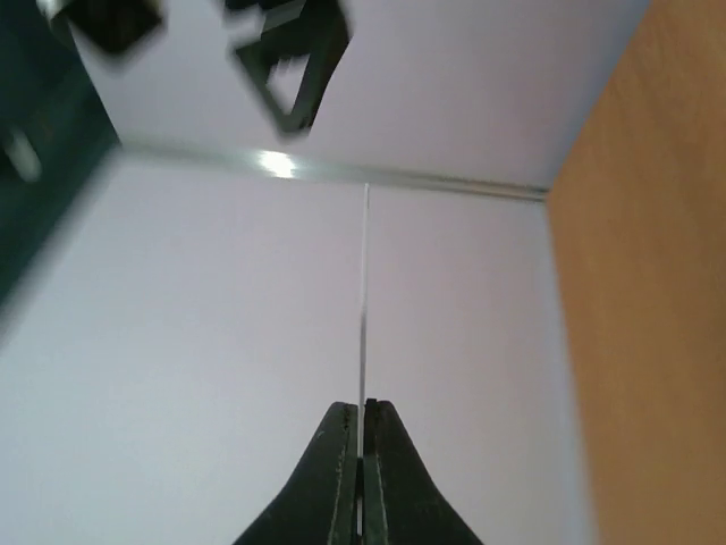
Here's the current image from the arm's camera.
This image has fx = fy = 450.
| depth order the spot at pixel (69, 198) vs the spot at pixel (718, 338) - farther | The spot at pixel (69, 198). |
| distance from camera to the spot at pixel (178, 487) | 60 centimeters. |
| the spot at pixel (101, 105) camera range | 97 centimeters. |
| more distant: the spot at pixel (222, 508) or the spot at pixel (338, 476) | The spot at pixel (222, 508). |
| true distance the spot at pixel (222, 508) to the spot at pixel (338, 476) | 62 centimeters. |
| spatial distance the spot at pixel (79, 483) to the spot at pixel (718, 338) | 76 centimeters. |
